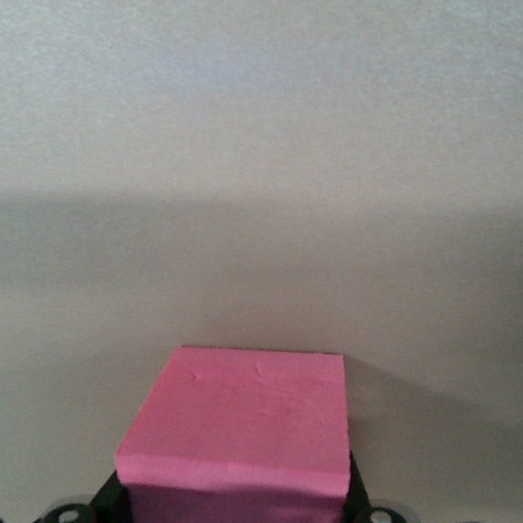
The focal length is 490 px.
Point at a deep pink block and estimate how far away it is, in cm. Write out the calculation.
Location: (233, 455)
Edge pixels: (118, 473), (348, 473)
Size in pixels = 348 - 118 = 230 px
Real size ≈ 5.8 cm
Depth = focal length * real size / size in pixels = 490 * 5.8 / 230 = 12.4 cm
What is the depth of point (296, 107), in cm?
14.3
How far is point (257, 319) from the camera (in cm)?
16.7
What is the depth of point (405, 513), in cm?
18.6
